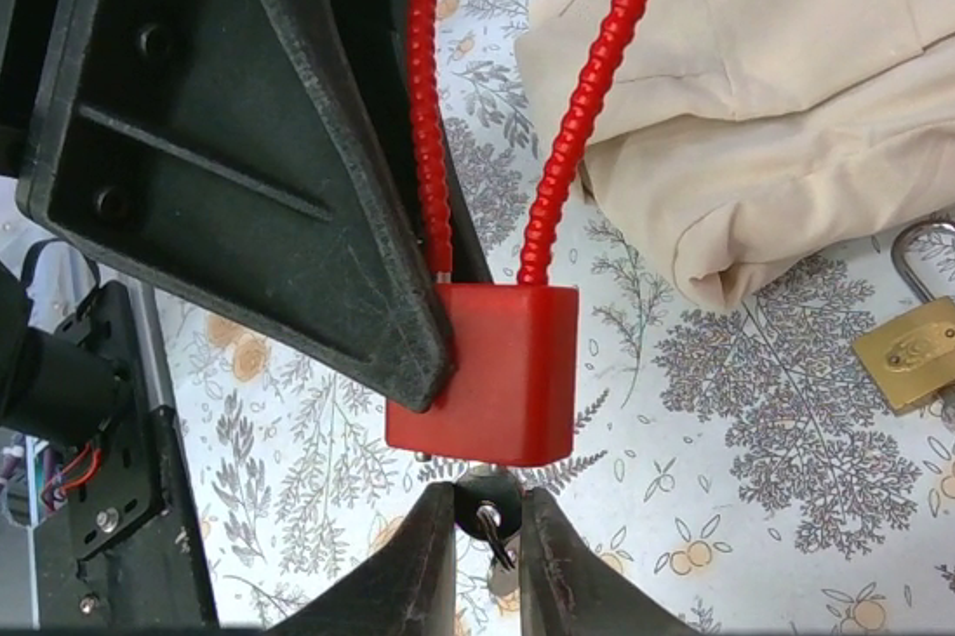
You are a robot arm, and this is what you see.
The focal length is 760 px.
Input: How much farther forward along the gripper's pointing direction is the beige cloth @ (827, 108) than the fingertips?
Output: 18.6 cm
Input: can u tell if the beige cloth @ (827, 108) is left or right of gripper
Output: right
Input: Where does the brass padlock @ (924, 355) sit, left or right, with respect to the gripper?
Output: right
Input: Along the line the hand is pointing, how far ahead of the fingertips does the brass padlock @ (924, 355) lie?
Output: 10.2 cm
